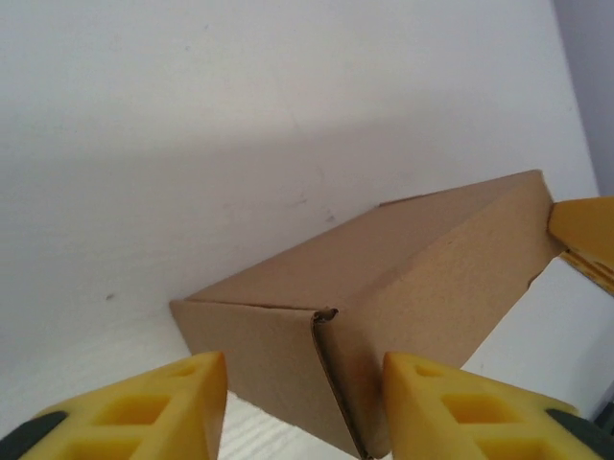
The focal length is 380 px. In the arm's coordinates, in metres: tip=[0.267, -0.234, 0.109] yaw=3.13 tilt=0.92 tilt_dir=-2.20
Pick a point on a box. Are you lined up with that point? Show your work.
Box: at (403, 278)
Spot straight below the gripper: (311, 369)
Error right in the picture: about 0.024 m
Error up in the picture: about 0.023 m
Picture right, in the arm's axes = (cos(yaw), sin(yaw)) = (cos(3.13), sin(3.13)) = (-1.000, 0.012)
Picture up, in the arm's axes = (-sin(yaw), cos(yaw)) = (-0.012, -1.000)
Move = error right * picture right + error up * picture up = 0.024 * (-1.000, 0.012) + 0.023 * (-0.012, -1.000) = (-0.024, -0.023) m
Goal = tip + move = (0.267, -0.234) + (-0.024, -0.023) = (0.243, -0.257) m
Distance to move = sqrt((-0.024)^2 + (-0.023)^2) = 0.033 m
Lined up (within 0.02 m)? 0.033 >= 0.02, so no
